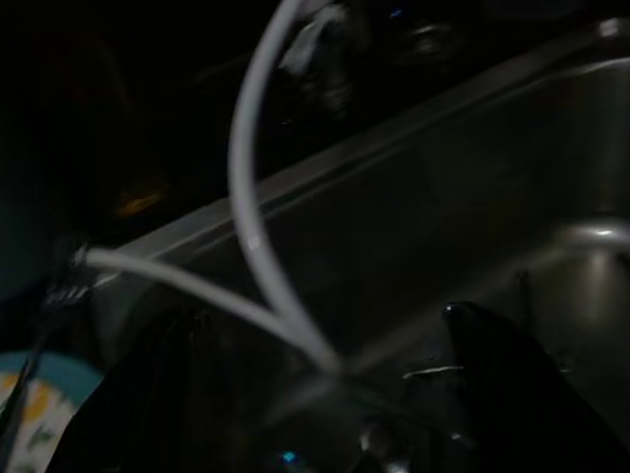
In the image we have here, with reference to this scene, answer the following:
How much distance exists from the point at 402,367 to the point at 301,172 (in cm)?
21.9

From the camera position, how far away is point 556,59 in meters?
0.47

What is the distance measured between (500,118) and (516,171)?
0.06m

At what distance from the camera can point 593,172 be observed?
0.50 meters

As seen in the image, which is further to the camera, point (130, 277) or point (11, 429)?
point (130, 277)

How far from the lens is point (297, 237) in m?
0.41

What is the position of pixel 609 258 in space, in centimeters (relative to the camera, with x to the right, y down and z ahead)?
(30.1, 2.3, 52.1)

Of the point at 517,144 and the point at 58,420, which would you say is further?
the point at 517,144

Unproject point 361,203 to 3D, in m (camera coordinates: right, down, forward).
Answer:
(0.039, -0.028, 0.427)

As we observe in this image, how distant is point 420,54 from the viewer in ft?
1.56

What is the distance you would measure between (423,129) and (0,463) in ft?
1.23

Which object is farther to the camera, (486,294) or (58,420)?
(486,294)

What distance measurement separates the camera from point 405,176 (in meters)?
0.44

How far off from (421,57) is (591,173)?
0.666ft

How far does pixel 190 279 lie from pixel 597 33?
442mm

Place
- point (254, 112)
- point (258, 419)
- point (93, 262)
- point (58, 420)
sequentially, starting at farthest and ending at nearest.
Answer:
point (258, 419), point (93, 262), point (254, 112), point (58, 420)

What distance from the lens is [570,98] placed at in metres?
0.47

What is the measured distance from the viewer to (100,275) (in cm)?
34.8

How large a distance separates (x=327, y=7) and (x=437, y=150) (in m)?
0.15

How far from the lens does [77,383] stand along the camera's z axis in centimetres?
20.0

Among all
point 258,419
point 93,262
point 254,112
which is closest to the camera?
point 254,112

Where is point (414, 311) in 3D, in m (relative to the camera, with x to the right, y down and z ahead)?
(0.100, 0.076, 0.507)

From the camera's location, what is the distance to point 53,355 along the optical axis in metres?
0.22
